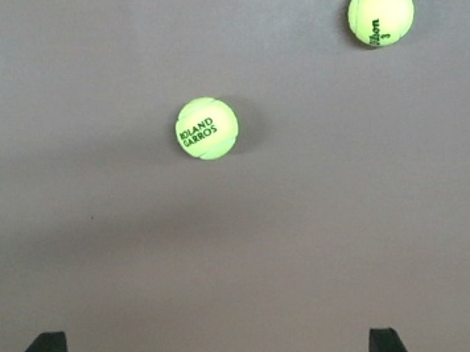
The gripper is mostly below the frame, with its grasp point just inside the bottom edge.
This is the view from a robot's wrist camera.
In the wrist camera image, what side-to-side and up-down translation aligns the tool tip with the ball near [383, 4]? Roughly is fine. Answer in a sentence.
Correction is 148 mm right and 168 mm up.

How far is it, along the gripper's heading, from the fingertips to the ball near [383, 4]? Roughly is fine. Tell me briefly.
Looks like 378 mm.

